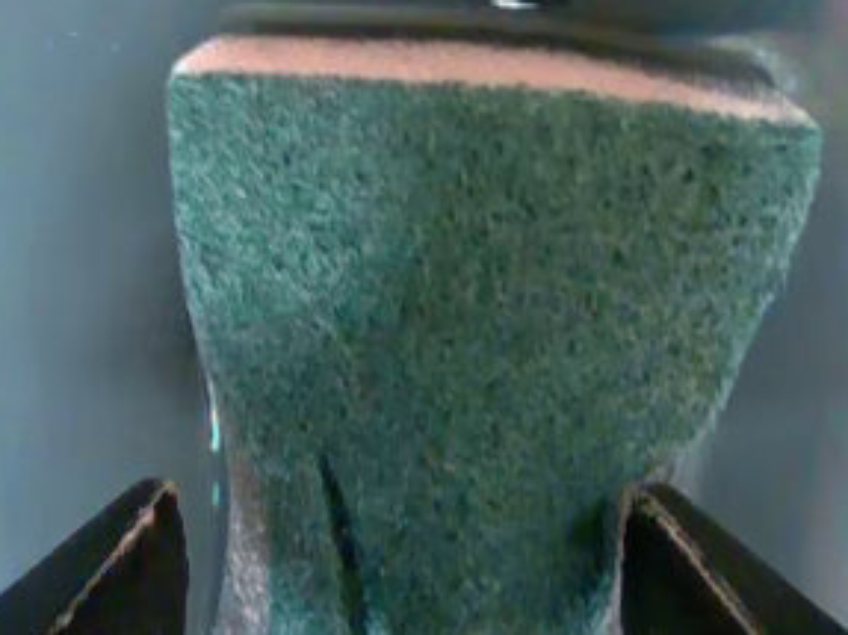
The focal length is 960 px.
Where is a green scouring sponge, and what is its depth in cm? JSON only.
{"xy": [480, 335], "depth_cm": 8.1}
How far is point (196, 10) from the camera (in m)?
0.099
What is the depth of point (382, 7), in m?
0.098
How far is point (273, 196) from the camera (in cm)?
8.0
